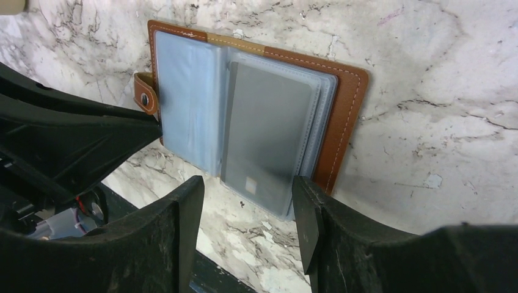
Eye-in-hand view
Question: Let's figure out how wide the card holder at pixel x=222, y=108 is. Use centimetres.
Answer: 9.7 cm, roughly.

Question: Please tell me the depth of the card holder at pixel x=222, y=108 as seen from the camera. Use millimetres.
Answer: Looks like 171 mm.

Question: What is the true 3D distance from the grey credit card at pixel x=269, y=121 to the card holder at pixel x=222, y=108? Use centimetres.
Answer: 3.7 cm

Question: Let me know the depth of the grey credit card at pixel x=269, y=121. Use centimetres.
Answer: The camera is 15.1 cm from the grey credit card at pixel x=269, y=121.

